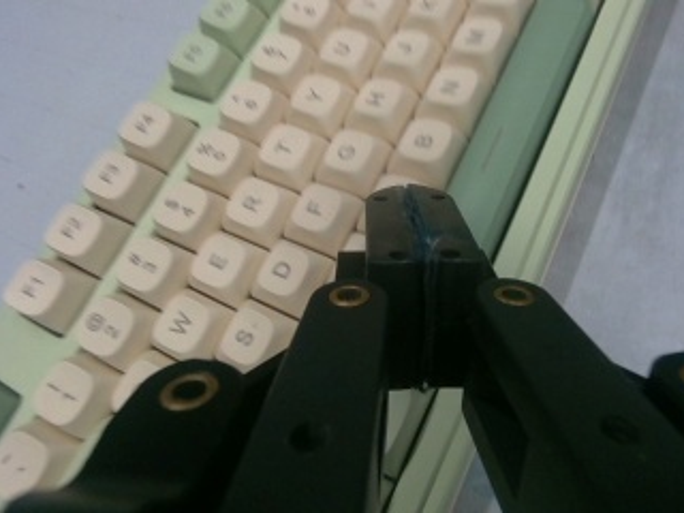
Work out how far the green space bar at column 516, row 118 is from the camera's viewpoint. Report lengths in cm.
Around 11.9 cm.
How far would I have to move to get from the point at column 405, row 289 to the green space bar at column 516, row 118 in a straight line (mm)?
Around 65 mm.
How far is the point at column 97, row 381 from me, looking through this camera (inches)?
Around 4.9 in.
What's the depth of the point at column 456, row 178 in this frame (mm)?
Around 120 mm.
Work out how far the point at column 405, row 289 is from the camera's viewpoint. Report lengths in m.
Around 0.083 m.
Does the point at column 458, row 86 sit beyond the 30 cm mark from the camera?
No.
